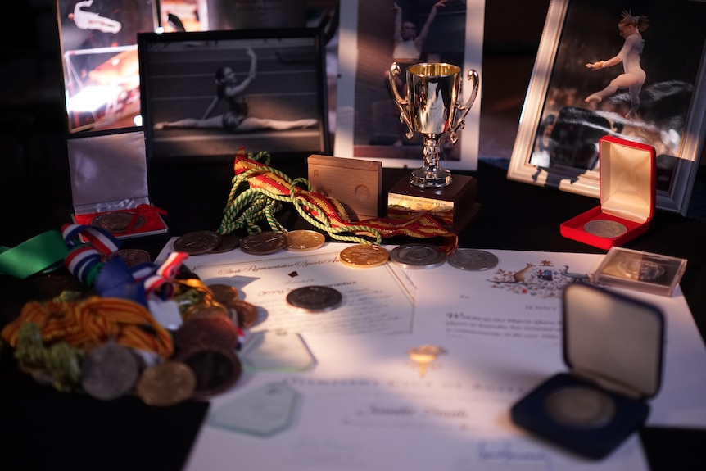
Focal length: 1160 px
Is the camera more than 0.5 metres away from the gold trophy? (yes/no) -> Yes
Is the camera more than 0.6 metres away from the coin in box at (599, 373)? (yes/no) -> Yes
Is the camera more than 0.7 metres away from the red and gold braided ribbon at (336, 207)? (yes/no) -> Yes
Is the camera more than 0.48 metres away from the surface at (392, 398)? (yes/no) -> Yes
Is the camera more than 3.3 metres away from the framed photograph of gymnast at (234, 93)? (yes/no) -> No
